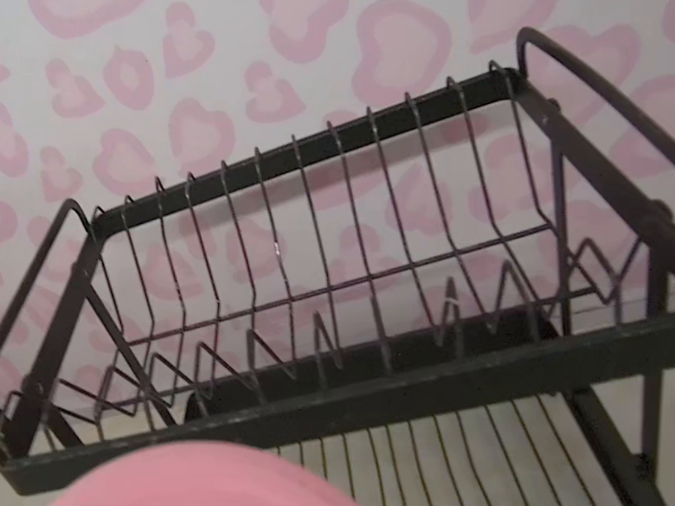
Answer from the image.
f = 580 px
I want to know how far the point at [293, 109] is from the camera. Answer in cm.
The depth is 46.9 cm.
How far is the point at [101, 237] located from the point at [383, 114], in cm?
My estimate is 19.6 cm.
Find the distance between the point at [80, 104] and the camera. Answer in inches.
About 17.8 in from the camera.
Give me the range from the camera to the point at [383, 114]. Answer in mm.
Close to 368 mm.
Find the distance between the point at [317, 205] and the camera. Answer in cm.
The depth is 51.3 cm.
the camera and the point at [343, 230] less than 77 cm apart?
yes
